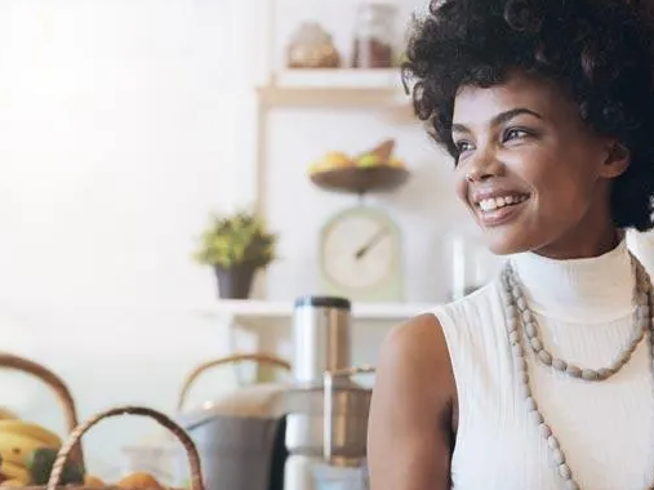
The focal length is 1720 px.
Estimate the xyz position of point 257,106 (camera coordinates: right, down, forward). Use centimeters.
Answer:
(-15, -29, 364)

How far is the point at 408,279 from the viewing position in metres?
3.65

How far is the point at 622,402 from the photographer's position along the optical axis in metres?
1.56

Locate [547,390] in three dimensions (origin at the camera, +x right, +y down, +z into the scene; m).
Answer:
(0.19, 0.13, 1.56)

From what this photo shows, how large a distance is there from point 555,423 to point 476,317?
0.13 m

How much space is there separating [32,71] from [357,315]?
90cm

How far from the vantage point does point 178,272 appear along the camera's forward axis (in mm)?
3677

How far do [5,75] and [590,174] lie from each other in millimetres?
2318

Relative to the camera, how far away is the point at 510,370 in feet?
5.12

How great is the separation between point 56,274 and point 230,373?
0.43 meters

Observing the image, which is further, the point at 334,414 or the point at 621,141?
the point at 334,414

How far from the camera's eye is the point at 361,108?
3.68m

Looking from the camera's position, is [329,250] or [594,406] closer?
[594,406]

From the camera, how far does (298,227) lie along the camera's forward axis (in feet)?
12.0

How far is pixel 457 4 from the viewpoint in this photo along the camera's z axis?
1.67m

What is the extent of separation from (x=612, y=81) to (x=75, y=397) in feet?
7.42

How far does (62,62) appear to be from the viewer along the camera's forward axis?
12.2 feet

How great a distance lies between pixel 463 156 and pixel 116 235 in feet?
7.04

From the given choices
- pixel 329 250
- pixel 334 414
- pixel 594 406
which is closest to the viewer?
pixel 594 406

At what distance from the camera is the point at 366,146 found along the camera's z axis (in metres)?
3.69

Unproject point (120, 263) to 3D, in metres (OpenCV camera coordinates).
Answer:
(-0.44, 0.04, 3.68)

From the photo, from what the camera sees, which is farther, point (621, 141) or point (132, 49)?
point (132, 49)

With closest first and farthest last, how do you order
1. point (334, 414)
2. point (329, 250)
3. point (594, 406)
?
point (594, 406)
point (334, 414)
point (329, 250)
